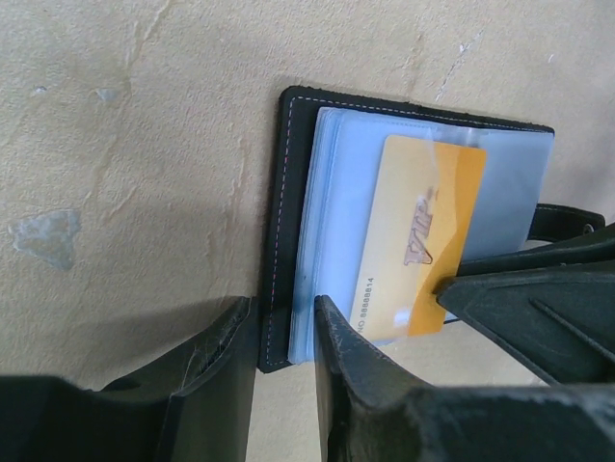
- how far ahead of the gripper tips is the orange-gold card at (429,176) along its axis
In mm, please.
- 46mm.
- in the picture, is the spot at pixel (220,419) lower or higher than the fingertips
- Lower.
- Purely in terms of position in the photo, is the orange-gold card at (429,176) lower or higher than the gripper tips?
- Higher.
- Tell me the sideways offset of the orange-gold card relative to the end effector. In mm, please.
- 56mm to the right.
